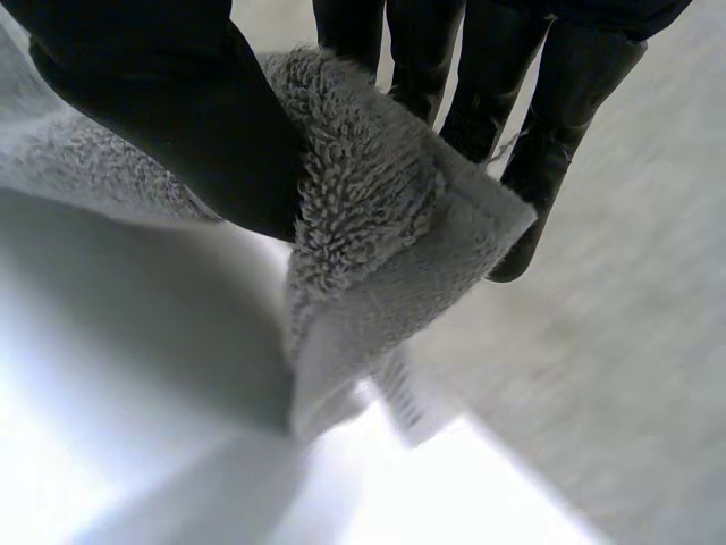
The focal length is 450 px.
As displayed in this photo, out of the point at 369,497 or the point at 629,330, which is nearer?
the point at 369,497

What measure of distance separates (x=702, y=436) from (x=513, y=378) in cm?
20.1

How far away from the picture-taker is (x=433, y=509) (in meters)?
0.378

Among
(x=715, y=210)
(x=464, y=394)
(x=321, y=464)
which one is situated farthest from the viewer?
(x=464, y=394)

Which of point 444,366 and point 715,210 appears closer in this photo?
point 715,210

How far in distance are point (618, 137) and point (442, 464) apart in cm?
40.6

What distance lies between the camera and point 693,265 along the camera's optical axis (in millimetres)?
478

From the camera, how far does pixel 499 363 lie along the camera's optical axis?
21.99 inches

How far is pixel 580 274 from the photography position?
0.520m

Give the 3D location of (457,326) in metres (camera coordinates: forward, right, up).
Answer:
(0.576, 0.127, -0.074)

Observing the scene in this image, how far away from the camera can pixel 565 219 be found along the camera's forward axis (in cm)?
52.4

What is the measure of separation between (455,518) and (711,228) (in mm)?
400

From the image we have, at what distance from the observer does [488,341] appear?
0.563 meters

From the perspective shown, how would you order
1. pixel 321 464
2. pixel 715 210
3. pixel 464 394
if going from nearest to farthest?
1. pixel 321 464
2. pixel 715 210
3. pixel 464 394

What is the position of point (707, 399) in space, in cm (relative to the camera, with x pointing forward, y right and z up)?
(47.8, 37.6, -14.1)

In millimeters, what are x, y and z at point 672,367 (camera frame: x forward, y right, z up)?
(489, 346, -109)

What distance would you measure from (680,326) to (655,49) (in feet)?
0.998

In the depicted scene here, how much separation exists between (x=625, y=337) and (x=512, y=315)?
0.125 meters

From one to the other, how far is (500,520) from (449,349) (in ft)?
0.676

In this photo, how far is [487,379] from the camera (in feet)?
1.853

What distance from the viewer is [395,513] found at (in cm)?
34.3

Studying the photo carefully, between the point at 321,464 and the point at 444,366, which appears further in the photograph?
the point at 444,366

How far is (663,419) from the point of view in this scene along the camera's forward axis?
49.5 centimetres
